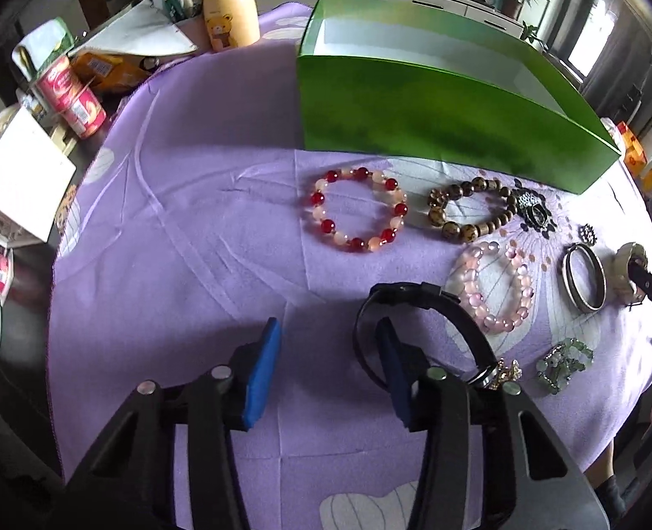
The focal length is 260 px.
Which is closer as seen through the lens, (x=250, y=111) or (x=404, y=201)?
(x=404, y=201)

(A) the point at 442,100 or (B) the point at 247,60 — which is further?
(B) the point at 247,60

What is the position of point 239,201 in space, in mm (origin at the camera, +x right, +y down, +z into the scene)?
(-54, -39, 153)

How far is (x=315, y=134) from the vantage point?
15.2 centimetres

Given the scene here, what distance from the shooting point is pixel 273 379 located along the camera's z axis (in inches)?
4.71

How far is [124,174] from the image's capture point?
16.6 cm

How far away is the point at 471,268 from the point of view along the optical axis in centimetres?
13.8

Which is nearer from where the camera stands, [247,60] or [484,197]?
[484,197]

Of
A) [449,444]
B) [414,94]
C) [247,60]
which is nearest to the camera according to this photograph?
[449,444]

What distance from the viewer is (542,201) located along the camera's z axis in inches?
6.18

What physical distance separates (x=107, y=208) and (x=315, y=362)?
20.1cm

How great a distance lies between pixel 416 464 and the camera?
10.2cm

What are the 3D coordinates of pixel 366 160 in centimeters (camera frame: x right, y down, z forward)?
(2.7, -7.0, 16.4)

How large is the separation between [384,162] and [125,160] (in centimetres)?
22.4

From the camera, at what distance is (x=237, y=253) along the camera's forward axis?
0.141m

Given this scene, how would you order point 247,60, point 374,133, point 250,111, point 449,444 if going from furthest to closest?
point 247,60, point 250,111, point 374,133, point 449,444

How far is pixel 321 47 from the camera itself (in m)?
0.228

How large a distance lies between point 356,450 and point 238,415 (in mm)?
77

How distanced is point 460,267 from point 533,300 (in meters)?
0.064

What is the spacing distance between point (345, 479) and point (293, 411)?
1.90 inches

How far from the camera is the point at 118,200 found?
0.156 m

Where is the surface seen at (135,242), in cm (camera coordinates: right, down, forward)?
(-13.1, -1.4, 14.4)
